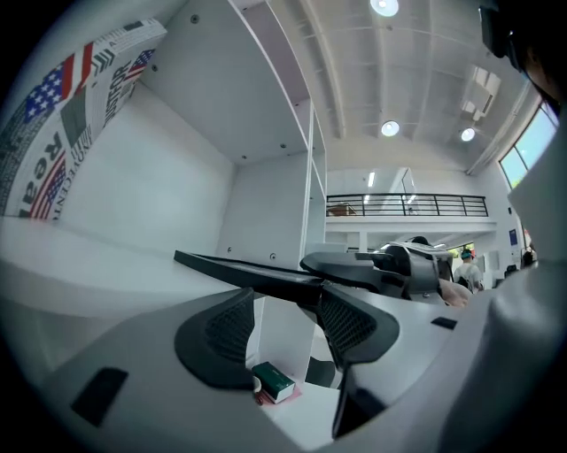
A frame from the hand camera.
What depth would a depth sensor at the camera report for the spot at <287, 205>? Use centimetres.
29.9cm
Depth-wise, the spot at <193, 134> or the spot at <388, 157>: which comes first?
the spot at <193, 134>
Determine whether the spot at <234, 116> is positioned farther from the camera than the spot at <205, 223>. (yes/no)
no
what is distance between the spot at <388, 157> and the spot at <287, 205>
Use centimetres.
581.9cm
